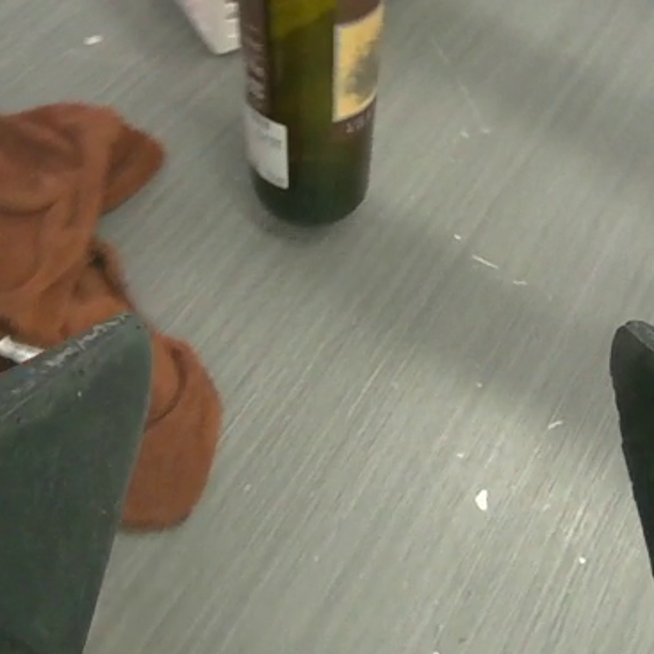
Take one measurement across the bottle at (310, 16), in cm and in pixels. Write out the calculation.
True size ≈ 7.0 cm
Endpoints: (239, 16), (382, 16)
Apparent size = 382 - 239 = 143 px
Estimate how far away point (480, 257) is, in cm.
51.3
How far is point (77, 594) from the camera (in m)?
0.115
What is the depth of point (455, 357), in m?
0.476
